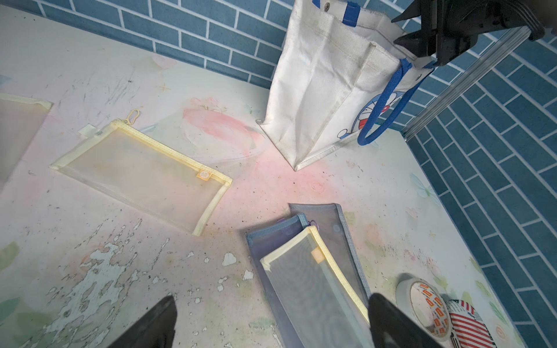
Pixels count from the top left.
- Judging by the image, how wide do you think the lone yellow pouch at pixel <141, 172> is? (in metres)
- About 0.116 metres
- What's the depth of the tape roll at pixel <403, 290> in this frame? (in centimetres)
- About 35.2 centimetres
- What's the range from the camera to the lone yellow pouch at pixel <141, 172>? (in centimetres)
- About 30.7 centimetres
